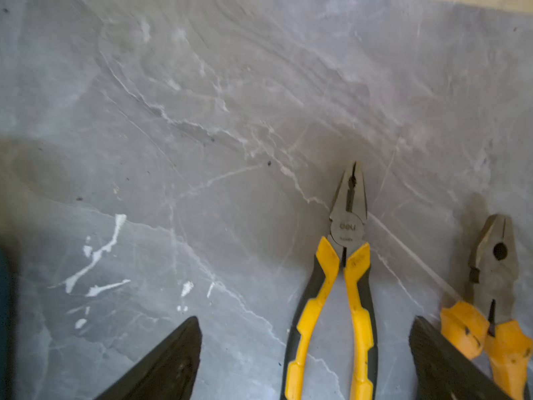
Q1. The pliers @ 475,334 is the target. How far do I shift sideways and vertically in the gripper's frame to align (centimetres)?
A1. In the gripper's own frame, pointing the fingers straight at the pliers @ 475,334 calls for a shift of 9.9 centimetres to the right and 3.3 centimetres down.

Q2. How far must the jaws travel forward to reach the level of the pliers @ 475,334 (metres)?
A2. 0.021 metres more.

